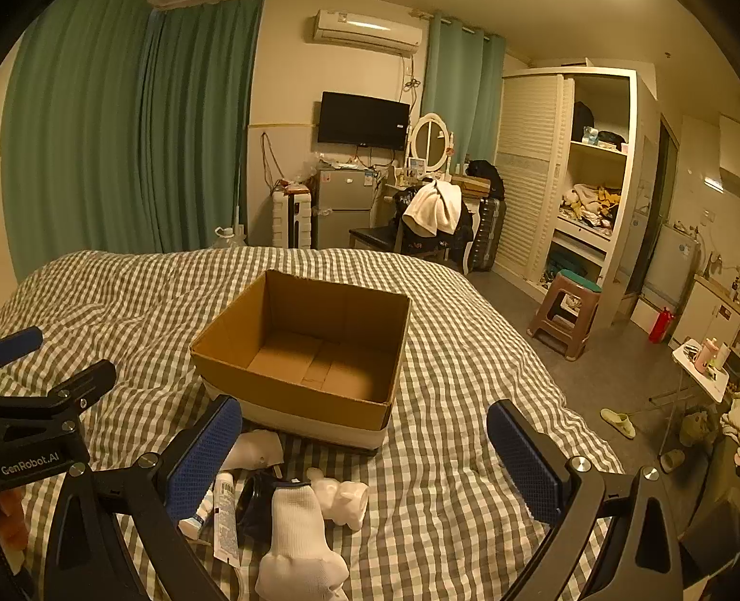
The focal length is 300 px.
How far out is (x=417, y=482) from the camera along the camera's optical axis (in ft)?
0.927

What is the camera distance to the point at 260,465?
0.263m

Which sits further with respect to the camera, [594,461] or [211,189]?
[211,189]

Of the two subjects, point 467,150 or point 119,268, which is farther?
point 467,150

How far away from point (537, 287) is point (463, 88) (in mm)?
1978

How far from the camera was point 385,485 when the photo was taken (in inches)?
10.72

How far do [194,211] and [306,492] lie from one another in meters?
2.536

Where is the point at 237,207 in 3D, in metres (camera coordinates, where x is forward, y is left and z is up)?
(2.215, 1.107, 0.793)

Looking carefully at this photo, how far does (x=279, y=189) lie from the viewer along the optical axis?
1.980m

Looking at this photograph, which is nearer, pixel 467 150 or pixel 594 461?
pixel 594 461

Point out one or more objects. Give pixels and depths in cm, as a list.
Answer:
- open cardboard box (308, 346): 44.2 cm
- white sock (301, 552): 16.0 cm

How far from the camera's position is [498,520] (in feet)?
0.734

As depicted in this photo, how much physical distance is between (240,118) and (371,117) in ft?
3.534

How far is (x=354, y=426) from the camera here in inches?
10.69

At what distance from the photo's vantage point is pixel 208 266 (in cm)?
57.9

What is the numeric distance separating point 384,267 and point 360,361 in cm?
36.4

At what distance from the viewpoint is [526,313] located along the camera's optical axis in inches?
80.73

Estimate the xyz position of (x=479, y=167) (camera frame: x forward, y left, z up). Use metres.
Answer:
(2.463, -1.039, 1.268)
